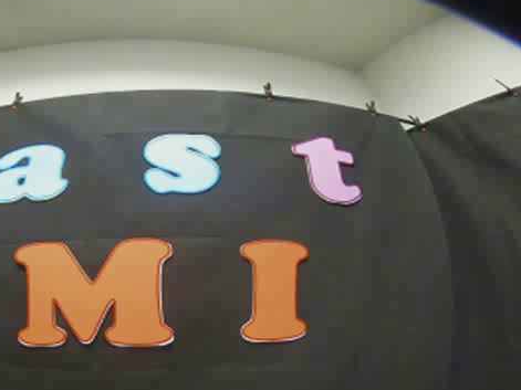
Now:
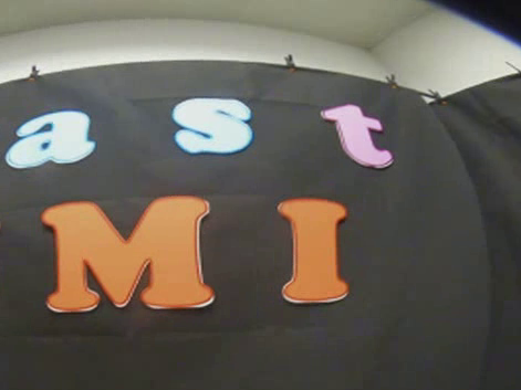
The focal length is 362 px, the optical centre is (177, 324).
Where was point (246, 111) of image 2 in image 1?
[216, 147]
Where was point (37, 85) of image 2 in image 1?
[18, 114]
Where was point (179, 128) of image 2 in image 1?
[149, 166]
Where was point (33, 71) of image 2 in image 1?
[17, 98]
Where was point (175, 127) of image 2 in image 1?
[145, 165]
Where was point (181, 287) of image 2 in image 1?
[143, 327]
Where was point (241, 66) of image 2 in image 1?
[218, 97]
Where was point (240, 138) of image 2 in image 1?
[208, 177]
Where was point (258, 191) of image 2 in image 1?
[221, 232]
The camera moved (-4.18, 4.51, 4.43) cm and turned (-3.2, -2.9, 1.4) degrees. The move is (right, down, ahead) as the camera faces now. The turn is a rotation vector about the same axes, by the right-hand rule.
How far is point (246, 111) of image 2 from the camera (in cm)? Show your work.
Same point in image 1: (216, 147)
Lens distortion: too large to triangulate
Depth by eye ≈ 68.5 cm
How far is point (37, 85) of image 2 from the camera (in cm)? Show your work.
Same point in image 1: (18, 114)
Lens distortion: too large to triangulate
Depth by eye ≈ 67.5 cm
